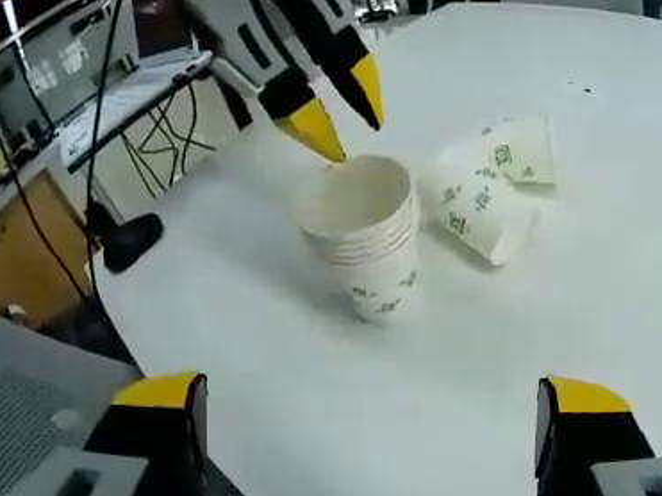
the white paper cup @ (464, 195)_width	6.0 cm.
